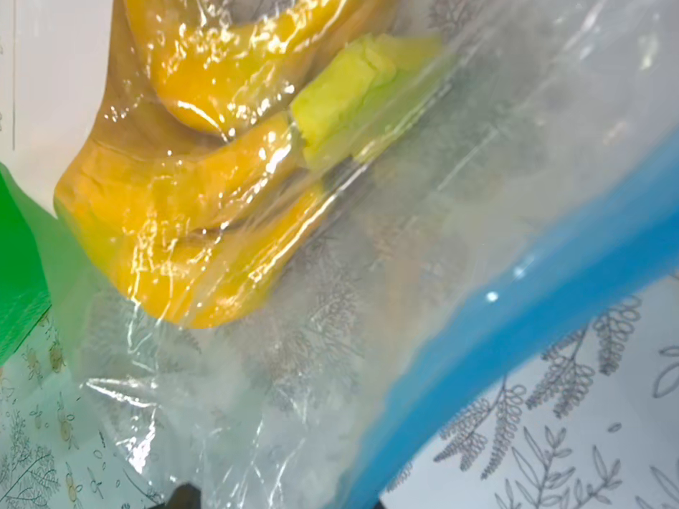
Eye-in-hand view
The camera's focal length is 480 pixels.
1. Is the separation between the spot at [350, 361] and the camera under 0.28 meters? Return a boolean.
true
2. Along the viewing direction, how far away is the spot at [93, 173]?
15.5 centimeters
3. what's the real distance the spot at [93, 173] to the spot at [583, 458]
16.4 centimeters
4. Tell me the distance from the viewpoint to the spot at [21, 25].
13.1 centimeters
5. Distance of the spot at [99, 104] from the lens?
13.4 centimeters
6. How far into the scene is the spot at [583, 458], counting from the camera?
13.5 centimeters
